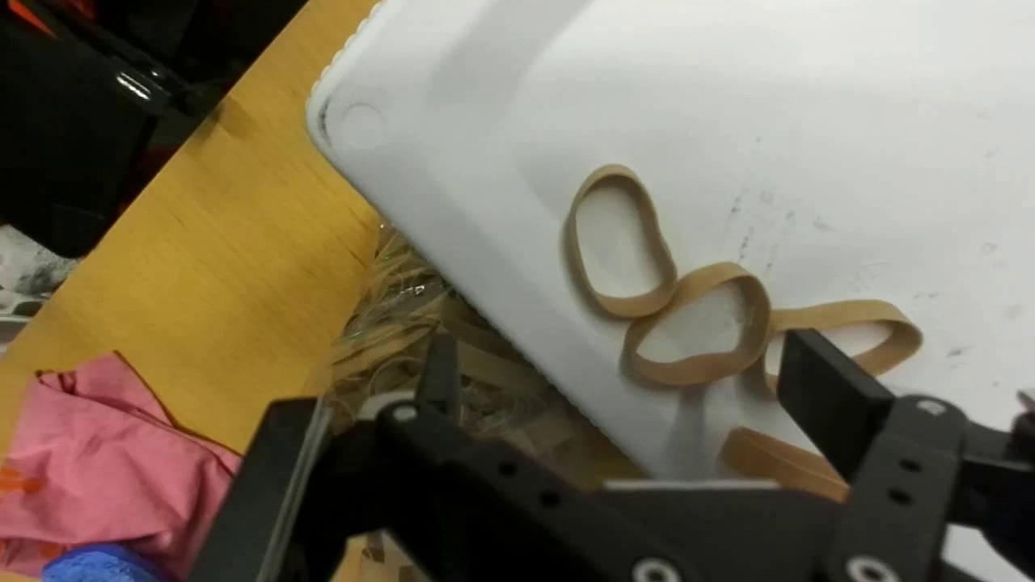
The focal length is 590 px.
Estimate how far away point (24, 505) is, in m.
0.408
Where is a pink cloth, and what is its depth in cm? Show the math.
Location: (109, 478)
Edge pixels: (118, 542), (120, 358)
Size in pixels = sqrt((120 - 118)^2 + (542 - 358)^2) = 184 px
Real size ≈ 12.7 cm
Distance = focal length * real size / size in pixels = 590 * 12.7 / 184 = 40.7 cm
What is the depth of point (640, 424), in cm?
22.1
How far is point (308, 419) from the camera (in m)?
0.110
